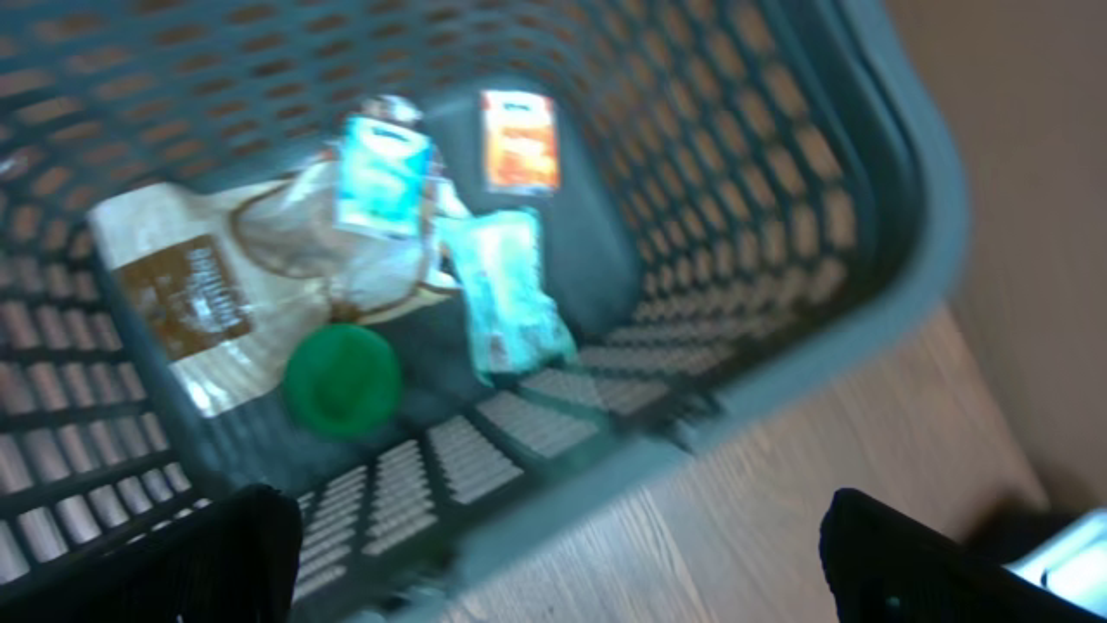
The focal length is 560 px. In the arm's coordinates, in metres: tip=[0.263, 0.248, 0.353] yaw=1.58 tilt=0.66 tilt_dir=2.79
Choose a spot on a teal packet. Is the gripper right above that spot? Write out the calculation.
Teal packet: at (386, 149)
Spot straight below the gripper: (435, 429)
Offset right in the picture ≈ -0.041 m
Offset up in the picture ≈ 0.181 m
Picture right, in the arm's axes = (cos(yaw), sin(yaw)) = (cos(1.58), sin(1.58)) = (-0.009, 1.000)
Picture up, in the arm's axes = (-sin(yaw), cos(yaw)) = (-1.000, -0.009)
Move = offset right × picture right + offset up × picture up = -0.041 × (-0.009, 1.000) + 0.181 × (-1.000, -0.009) = (-0.181, -0.043) m
New position = tip + move = (0.263, 0.248) + (-0.181, -0.043) = (0.082, 0.205) m
Distance to move = √((-0.181)² + (-0.043)²) = 0.186 m
Lined up (within 0.02 m)? 0.186 ≥ 0.02, so no
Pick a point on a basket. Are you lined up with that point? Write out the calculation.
Basket: at (755, 222)
Spot straight below the gripper: (435, 429)
Offset right in the picture ≈ 0.173 m
Offset up in the picture ≈ 0.125 m
Picture right, in the arm's axes = (cos(yaw), sin(yaw)) = (cos(1.58), sin(1.58)) = (-0.009, 1.000)
Picture up, in the arm's axes = (-sin(yaw), cos(yaw)) = (-1.000, -0.009)
Move = offset right × picture right + offset up × picture up = 0.173 × (-0.009, 1.000) + 0.125 × (-1.000, -0.009) = (-0.127, 0.172) m
New position = tip + move = (0.263, 0.248) + (-0.127, 0.172) = (0.136, 0.420) m
Distance to move = √((-0.127)² + 0.172²) = 0.214 m
Lined up (within 0.02 m)? 0.214 ≥ 0.02, so no
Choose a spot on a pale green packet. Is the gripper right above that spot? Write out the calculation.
Pale green packet: at (521, 336)
Spot straight below the gripper: (435, 429)
Offset right in the picture ≈ 0.061 m
Offset up in the picture ≈ 0.066 m
Picture right, in the arm's axes = (cos(yaw), sin(yaw)) = (cos(1.58), sin(1.58)) = (-0.009, 1.000)
Picture up, in the arm's axes = (-sin(yaw), cos(yaw)) = (-1.000, -0.009)
Move = offset right × picture right + offset up × picture up = 0.061 × (-0.009, 1.000) + 0.066 × (-1.000, -0.009) = (-0.067, 0.060) m
New position = tip + move = (0.263, 0.248) + (-0.067, 0.060) = (0.196, 0.308) m
Distance to move = √((-0.067)² + 0.060²) = 0.090 m
Lined up (within 0.02 m)? 0.090 ≥ 0.02, so no
